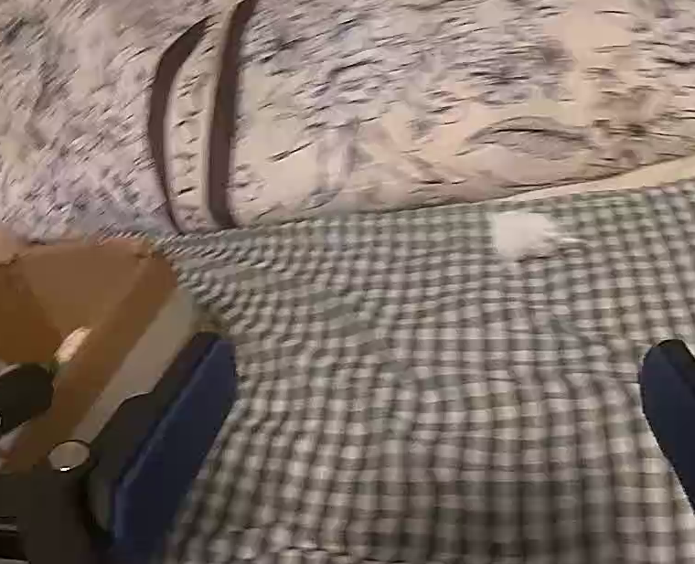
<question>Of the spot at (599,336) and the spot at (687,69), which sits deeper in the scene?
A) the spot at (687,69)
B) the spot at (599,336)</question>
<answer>A</answer>
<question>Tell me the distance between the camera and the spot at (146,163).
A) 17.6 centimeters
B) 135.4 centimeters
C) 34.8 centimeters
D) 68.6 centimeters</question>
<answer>D</answer>
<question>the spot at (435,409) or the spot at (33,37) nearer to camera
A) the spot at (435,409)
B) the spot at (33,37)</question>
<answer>A</answer>
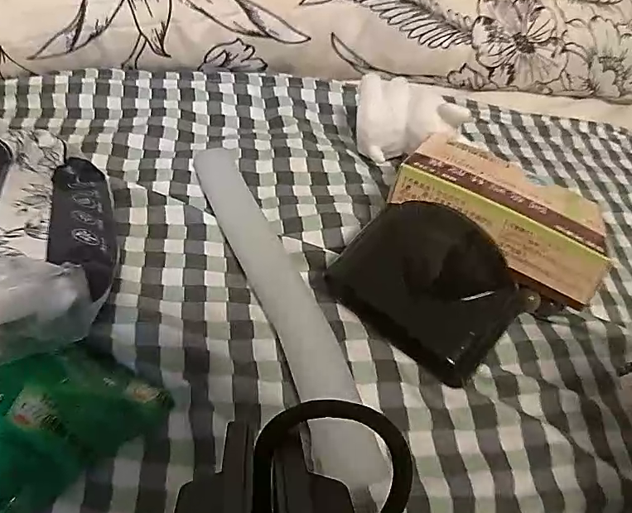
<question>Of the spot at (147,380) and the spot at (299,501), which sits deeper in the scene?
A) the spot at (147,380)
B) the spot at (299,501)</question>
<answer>A</answer>
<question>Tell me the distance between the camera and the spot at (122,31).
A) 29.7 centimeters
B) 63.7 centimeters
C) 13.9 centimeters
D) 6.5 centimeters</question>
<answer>A</answer>
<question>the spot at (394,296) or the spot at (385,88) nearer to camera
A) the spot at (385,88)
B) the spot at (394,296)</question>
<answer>B</answer>
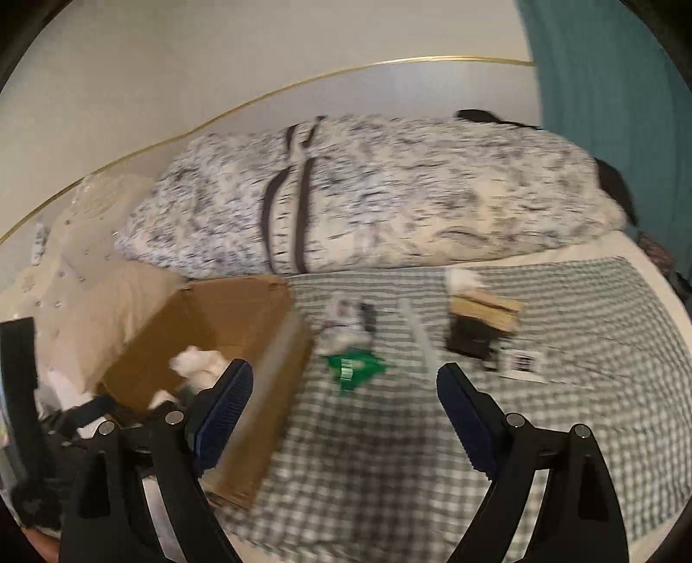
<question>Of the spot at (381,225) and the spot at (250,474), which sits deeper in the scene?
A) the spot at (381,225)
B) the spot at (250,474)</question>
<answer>A</answer>
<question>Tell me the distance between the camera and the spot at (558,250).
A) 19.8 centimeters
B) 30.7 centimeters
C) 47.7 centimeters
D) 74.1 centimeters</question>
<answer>C</answer>
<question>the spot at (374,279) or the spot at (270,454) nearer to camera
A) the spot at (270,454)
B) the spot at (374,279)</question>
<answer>A</answer>
